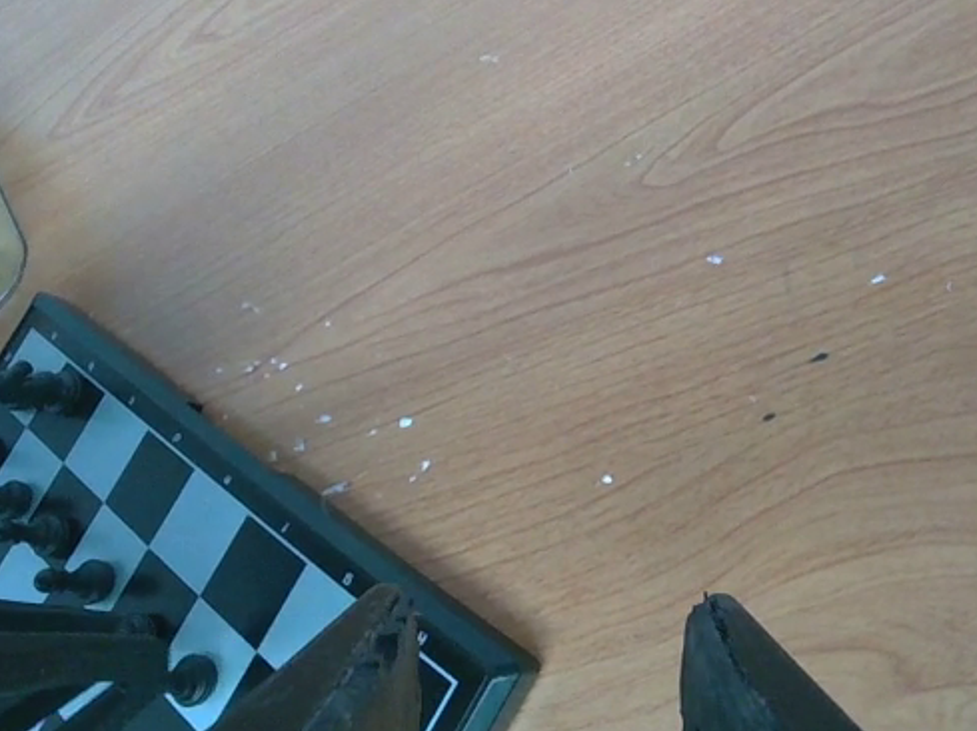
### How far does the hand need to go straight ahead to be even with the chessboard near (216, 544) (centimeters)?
13.3 cm

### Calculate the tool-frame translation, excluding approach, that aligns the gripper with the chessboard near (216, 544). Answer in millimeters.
left by 115 mm, then down by 104 mm

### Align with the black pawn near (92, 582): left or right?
left

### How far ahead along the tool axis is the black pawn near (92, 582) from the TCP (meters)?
0.131 m

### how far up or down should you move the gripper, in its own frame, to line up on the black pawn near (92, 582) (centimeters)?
down by 12.1 cm

